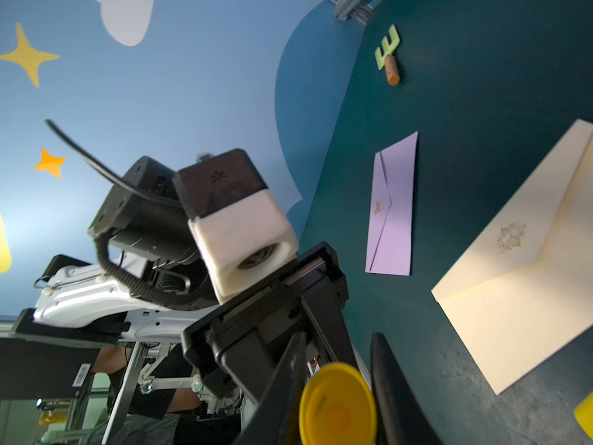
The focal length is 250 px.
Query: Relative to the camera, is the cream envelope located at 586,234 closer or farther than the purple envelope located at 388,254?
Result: closer
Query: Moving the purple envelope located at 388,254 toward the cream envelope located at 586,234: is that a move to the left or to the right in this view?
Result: right
